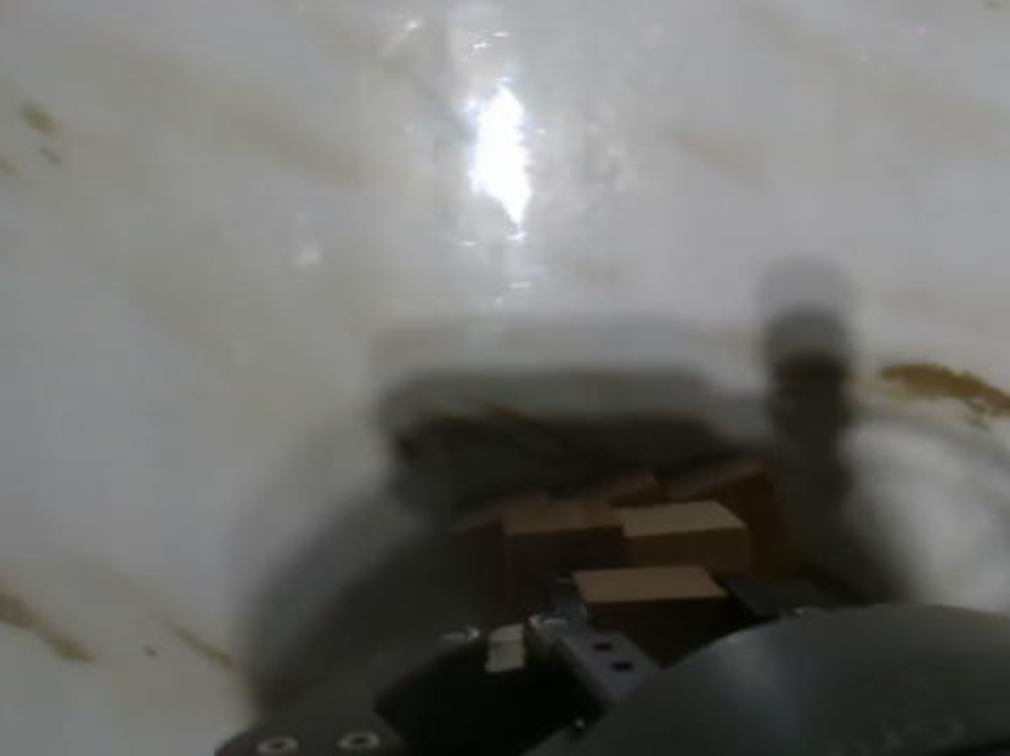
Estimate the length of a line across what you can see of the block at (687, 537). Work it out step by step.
Actual span ≈ 3.0 cm
Opposite edges: (625, 537), (748, 537)
Apparent span = 748 - 625 = 123 px
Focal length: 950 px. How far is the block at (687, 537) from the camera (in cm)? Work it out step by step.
Distance from the camera = focal length * actual span / apparent span = 950 * 3.0 / 123 = 23.2 cm
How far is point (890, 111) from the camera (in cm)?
28.1
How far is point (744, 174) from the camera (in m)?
0.28
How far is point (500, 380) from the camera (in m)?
0.29
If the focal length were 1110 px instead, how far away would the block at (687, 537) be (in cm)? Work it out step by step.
Distance from the camera = focal length * actual span / apparent span = 1110 * 3.0 / 123 = 27.1 cm
